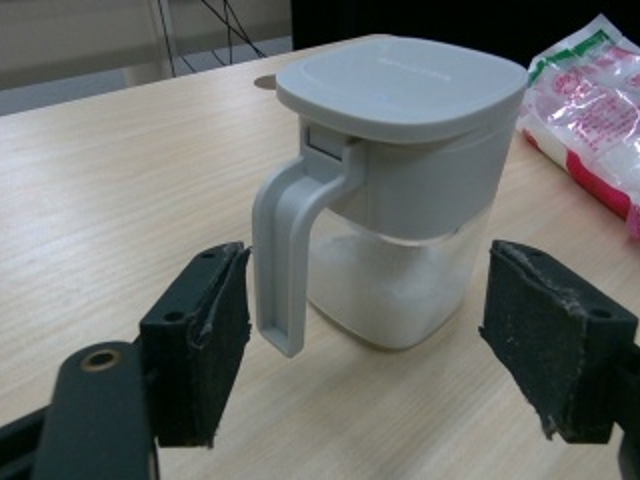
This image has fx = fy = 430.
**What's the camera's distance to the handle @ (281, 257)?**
15 centimetres.

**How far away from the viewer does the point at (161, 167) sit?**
33 centimetres.

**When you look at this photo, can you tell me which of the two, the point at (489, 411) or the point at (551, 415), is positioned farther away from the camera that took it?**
The point at (489, 411).

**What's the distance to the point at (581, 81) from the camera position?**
32 centimetres.

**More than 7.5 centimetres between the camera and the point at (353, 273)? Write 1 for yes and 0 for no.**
1

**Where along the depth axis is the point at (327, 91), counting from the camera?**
14 centimetres.

